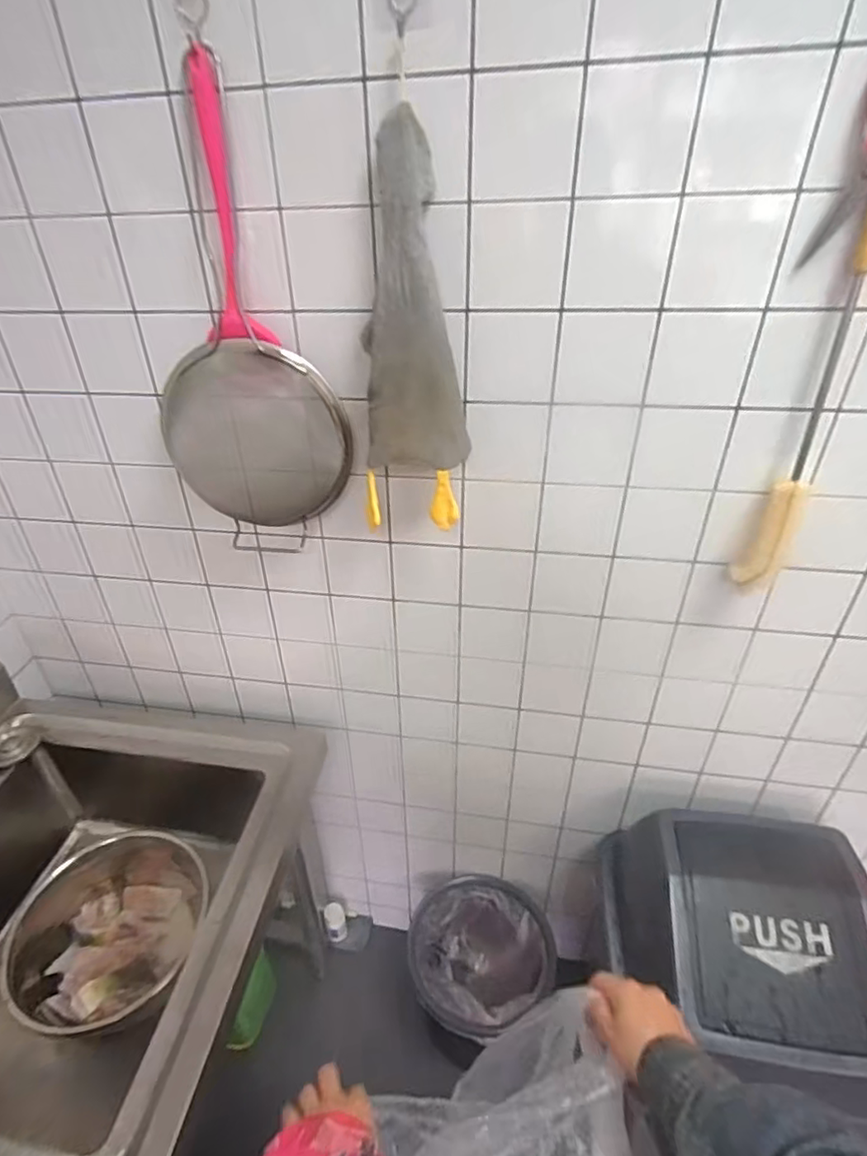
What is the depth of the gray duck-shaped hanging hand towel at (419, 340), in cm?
64.6
